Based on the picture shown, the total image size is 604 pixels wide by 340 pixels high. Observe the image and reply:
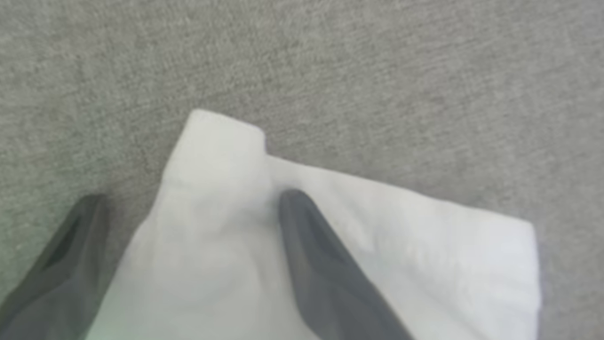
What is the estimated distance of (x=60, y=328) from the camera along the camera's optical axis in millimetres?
67

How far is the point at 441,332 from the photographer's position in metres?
0.114

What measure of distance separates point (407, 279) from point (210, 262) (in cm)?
4.9

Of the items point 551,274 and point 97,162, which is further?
point 551,274

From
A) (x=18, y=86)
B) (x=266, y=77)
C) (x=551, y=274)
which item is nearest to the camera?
(x=18, y=86)

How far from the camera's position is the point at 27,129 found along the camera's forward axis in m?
0.087

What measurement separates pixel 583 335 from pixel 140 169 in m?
0.133

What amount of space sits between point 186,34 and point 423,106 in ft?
0.208

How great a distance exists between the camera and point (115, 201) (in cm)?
9.3

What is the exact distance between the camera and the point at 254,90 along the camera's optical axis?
0.347 feet

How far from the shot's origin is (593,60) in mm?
142

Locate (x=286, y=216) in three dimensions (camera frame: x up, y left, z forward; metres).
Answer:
(-0.010, 0.004, 0.098)

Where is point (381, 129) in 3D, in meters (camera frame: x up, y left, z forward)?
(0.011, -0.020, 0.117)

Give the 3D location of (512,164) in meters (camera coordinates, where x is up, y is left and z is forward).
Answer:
(0.002, -0.056, 0.130)

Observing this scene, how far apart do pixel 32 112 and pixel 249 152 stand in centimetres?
5.0

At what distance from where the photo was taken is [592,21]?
14.3 cm

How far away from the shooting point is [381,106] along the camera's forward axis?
0.117 m

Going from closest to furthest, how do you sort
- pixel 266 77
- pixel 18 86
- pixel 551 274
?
pixel 18 86
pixel 266 77
pixel 551 274

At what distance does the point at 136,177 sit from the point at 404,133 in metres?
0.069

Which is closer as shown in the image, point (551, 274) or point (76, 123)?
point (76, 123)

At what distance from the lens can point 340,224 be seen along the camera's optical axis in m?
0.111

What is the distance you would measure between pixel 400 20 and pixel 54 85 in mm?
88
